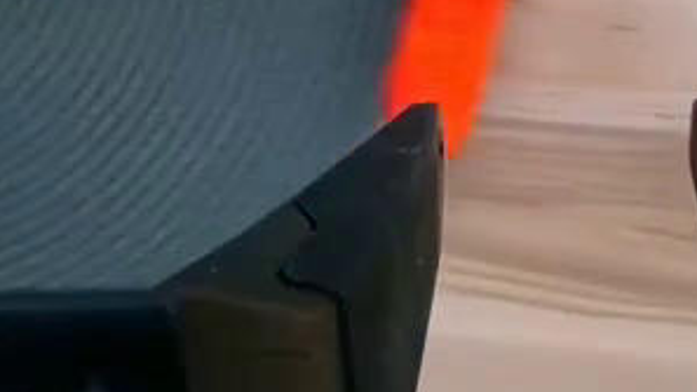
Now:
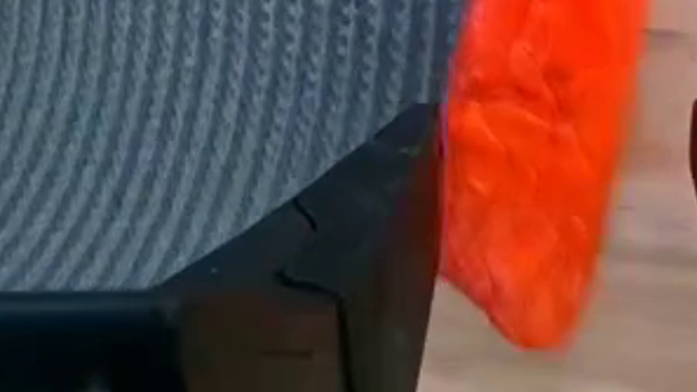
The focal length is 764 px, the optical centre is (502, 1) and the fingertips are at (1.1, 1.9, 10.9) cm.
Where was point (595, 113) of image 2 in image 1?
[479, 40]
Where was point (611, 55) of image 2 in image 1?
[490, 10]
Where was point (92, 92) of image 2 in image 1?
[146, 23]
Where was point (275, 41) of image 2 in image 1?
out of view
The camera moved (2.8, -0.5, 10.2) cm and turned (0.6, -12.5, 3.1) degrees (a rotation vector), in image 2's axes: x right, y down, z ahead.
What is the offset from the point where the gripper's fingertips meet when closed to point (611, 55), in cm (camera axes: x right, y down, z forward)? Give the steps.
Match in image 1: (490, 10)
Lens distortion: small
Corrected for the turn = (490, 10) rotated by (-0.6, 12.5, -3.1) degrees = (660, 14)
Shift in x = 660 - 611 = 49 px
Pixels from centre = 660 - 502 = 158 px
Depth = (focal length * move right - pixels from centre * move ahead) / shift = (764 * 2.8 - 158 * 10.2) / 49 = (2139.2 - 1611.6) / 49 = 527.6 / 49 = 10.8 cm
Right of the camera = (x - centre x) * depth / focal length = (611 - 502) * 10.8 / 764 = 1.5 cm
Down from the camera = (y - centre y) * depth / focal length = (55 - 1) * 10.8 / 764 = 0.8 cm
Offset = (right, down, depth) - fingertips = (1.5, 0.8, 10.8) - (1.1, 1.9, 10.9) = (0.4, -1.1, -0.1) cm
Is that point where the fingertips would close? maybe
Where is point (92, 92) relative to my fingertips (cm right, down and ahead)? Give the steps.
Match in image 1: (146, 23)
Lens distortion: small
Corrected for the turn = (146, 23) rotated by (-0.6, 12.5, -3.1) degrees = (334, 43)
Shift in x = 334 - 92 = 242 px
Pixels from centre = 334 - 502 = -168 px
Depth = (focal length * move right - pixels from centre * move ahead) / shift = (764 * 2.8 - (-168) * 10.2) / 242 = (2139.2 - (-1713.6)) / 242 = 3852.8 / 242 = 15.9 cm
Right of the camera = (x - centre x) * depth / focal length = (92 - 502) * 15.9 / 764 = -8.5 cm
Down from the camera = (y - centre y) * depth / focal length = (92 - 1) * 15.9 / 764 = 1.9 cm
Offset = (right, down, depth) - fingertips = (-8.5, 1.9, 15.9) - (1.1, 1.9, 10.9) = (-9.6, 0.0, 5.0) cm
Is that point where the fingertips would close? no
